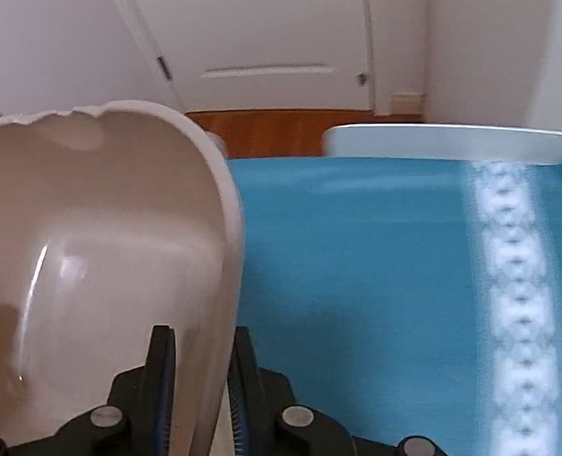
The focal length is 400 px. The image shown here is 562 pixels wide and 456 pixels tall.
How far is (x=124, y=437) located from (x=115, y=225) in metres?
0.106

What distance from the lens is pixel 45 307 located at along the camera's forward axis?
152mm

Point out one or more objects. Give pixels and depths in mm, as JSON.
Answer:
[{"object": "basin", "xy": [78, 217], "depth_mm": 155}]

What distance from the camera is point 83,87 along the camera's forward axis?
0.991 metres

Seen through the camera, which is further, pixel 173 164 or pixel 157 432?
pixel 173 164

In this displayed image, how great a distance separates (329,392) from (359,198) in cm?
14.8

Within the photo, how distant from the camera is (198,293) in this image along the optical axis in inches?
5.74

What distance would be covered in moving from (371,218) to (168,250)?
0.613 ft

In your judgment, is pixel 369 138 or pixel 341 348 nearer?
pixel 341 348

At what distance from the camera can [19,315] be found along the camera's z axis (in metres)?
0.149

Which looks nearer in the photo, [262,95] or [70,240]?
[70,240]

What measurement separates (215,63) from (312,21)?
0.393m

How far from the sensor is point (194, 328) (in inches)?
5.54

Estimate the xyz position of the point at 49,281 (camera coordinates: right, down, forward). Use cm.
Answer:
(-10.2, 2.4, 15.5)

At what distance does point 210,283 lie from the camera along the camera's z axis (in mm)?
145

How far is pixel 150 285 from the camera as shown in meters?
0.150

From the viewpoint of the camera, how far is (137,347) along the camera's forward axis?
144mm

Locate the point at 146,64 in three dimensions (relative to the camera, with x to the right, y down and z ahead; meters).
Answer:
(-0.464, -0.599, 1.295)
